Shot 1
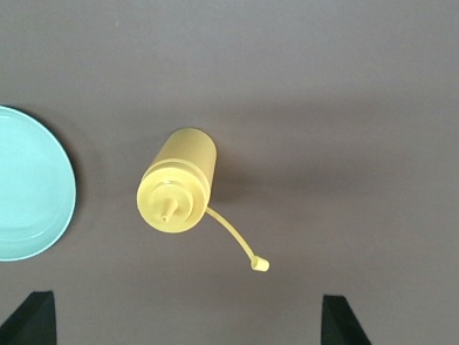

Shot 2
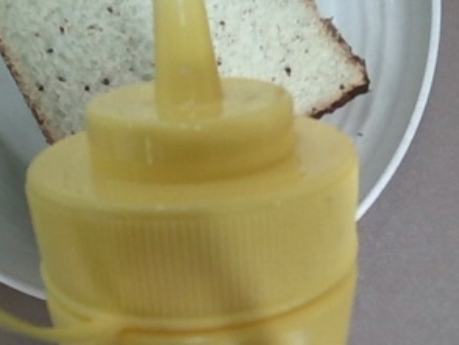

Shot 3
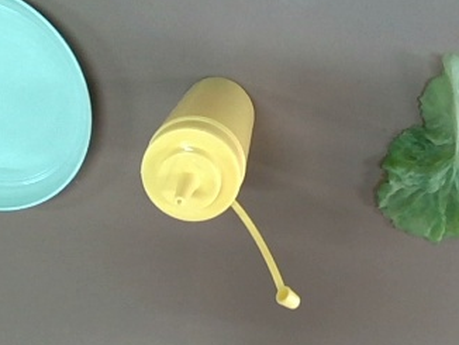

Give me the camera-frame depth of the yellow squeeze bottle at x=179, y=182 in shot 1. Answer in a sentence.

The yellow squeeze bottle at x=179, y=182 in shot 1 has a depth from the camera of 389 mm.

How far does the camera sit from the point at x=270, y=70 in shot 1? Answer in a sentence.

The point at x=270, y=70 in shot 1 is at a depth of 521 mm.

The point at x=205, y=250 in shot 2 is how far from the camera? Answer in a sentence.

The camera is separated from the point at x=205, y=250 in shot 2 by 81 mm.

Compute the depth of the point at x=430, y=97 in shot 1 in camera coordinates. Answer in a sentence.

Along the camera's viewing axis, the point at x=430, y=97 in shot 1 is 527 mm out.

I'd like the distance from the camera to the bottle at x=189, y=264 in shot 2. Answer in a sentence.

From the lens, the bottle at x=189, y=264 in shot 2 is about 81 mm away.

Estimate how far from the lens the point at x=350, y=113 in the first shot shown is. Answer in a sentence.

The point at x=350, y=113 in the first shot shown has a depth from the camera of 534 mm.

